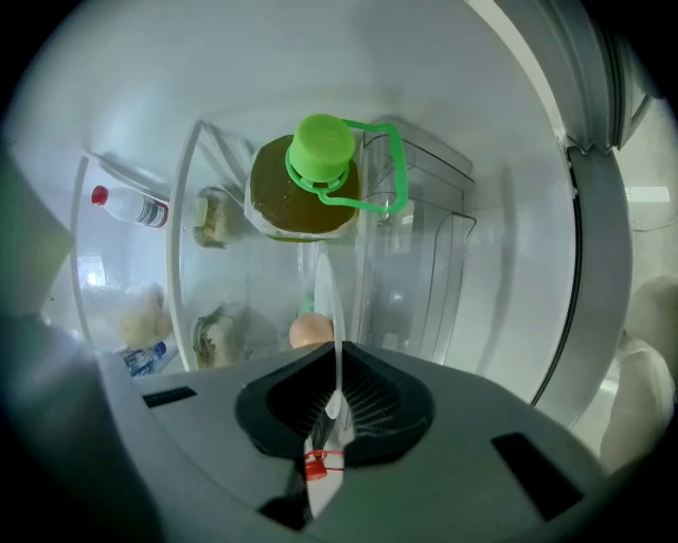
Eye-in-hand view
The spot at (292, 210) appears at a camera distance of 4.2 inches.
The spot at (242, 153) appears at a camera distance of 6.2 inches.
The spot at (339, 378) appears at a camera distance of 3.9 inches.
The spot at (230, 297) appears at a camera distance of 14.2 inches.
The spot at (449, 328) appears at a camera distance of 7.3 inches.
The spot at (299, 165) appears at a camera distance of 2.9 inches.
